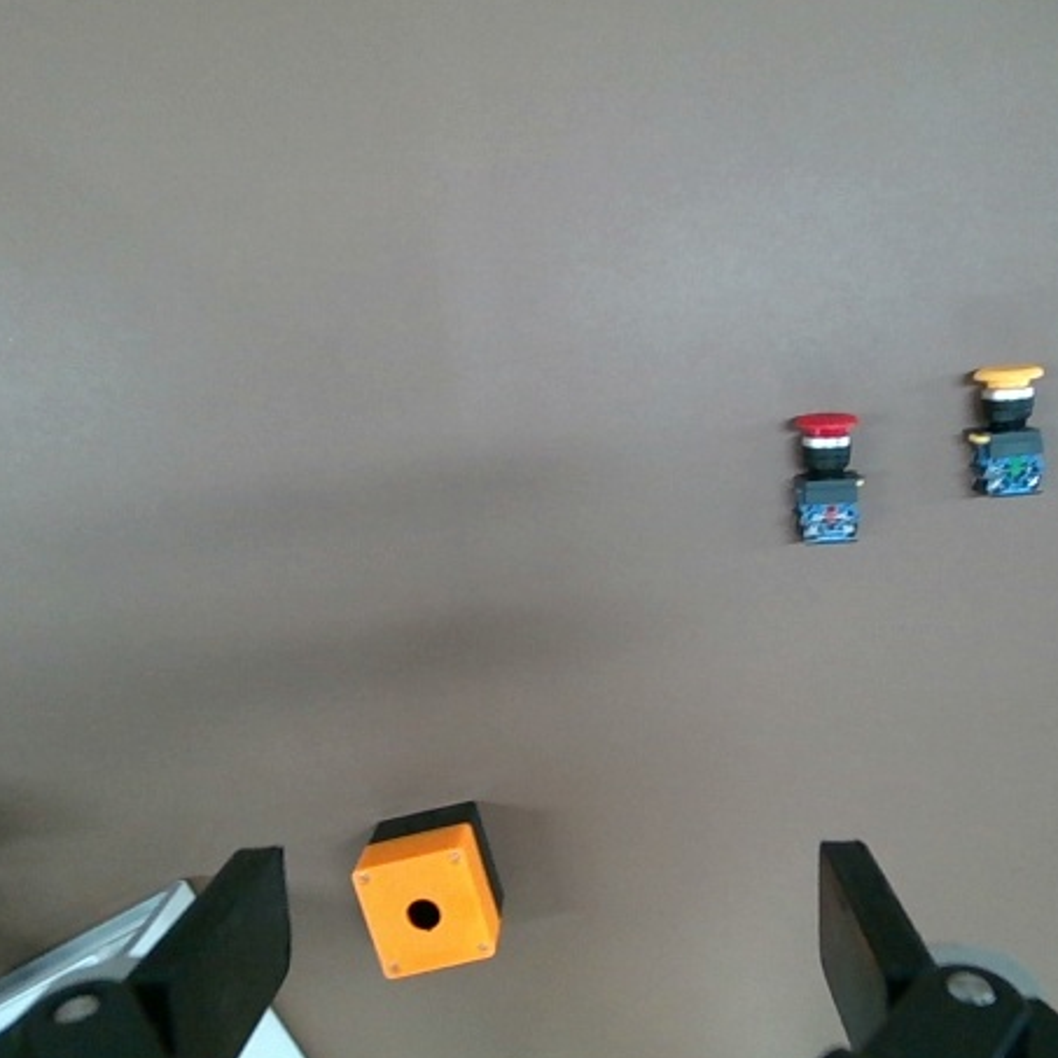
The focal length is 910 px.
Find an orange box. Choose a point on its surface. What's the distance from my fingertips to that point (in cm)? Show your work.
Where the fingertips would meet: pixel (553, 860), depth ≈ 16.4 cm
Orange box: pixel (428, 888), depth ≈ 55.5 cm
Ahead = object depth − fingertip depth = 55.5 − 16.4 = 39.1 cm
Right of the fingertips ≈ -10.3 cm
Down from the fingertips ≈ 16.1 cm
Total distance = √(ahead² + right² + down²) = √(39.1² + (-10.3)² + 16.1²) = 43.5 cm
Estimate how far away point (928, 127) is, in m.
0.530
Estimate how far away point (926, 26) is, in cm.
51.9
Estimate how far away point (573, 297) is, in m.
0.549
